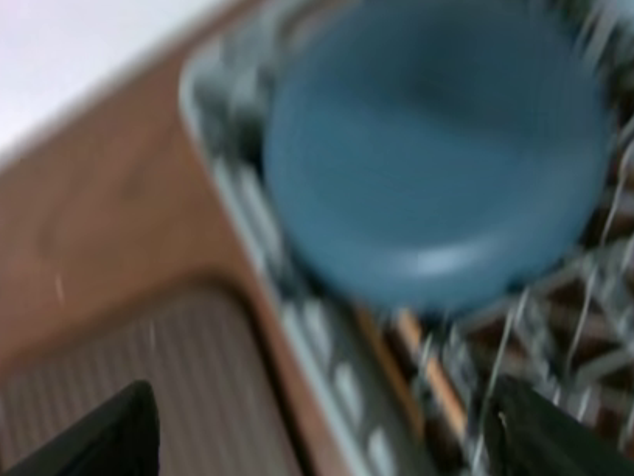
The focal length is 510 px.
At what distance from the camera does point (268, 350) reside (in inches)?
14.98

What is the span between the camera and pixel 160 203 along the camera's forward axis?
1.401ft

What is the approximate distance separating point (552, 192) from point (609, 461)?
0.194 metres

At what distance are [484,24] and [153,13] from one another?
0.898 feet

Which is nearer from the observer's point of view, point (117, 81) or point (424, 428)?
point (424, 428)

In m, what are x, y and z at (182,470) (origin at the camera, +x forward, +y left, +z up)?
(0.394, 0.105, -0.182)

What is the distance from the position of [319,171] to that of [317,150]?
0.012 m

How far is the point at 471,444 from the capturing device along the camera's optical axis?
309mm

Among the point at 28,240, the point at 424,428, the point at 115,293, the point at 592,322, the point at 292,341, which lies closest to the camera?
the point at 292,341

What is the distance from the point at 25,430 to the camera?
45.1cm

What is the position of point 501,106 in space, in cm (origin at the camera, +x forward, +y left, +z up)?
(24.5, -9.0, 6.4)

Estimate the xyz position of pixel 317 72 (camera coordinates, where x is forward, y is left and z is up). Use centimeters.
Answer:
(27.9, 0.0, 9.2)

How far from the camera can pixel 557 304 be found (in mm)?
305

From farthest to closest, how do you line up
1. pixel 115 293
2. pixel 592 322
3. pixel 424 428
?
pixel 115 293 → pixel 424 428 → pixel 592 322

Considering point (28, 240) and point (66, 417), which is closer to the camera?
point (66, 417)

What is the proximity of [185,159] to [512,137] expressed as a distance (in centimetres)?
27.4

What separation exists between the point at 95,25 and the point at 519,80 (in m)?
0.322

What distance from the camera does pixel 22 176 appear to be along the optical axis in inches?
19.10

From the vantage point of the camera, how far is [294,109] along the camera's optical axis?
0.924ft

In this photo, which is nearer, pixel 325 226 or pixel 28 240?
pixel 325 226

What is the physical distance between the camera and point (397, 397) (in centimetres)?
32.3

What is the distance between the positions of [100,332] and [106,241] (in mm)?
78

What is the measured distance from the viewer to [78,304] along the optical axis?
446 mm
